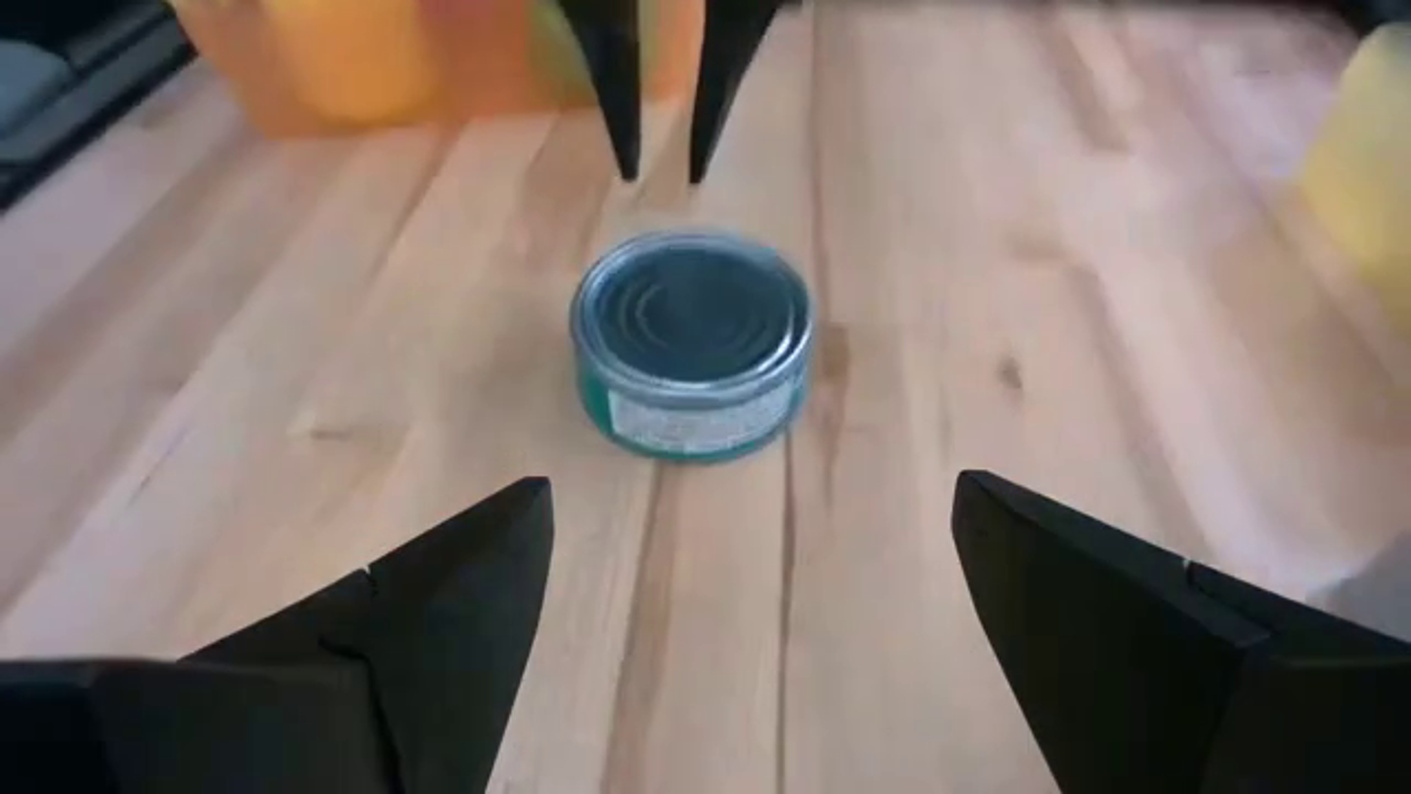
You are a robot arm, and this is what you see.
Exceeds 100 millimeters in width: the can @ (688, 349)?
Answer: No.
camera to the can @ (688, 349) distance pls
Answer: The z-distance from the camera to the can @ (688, 349) is 0.236 meters.
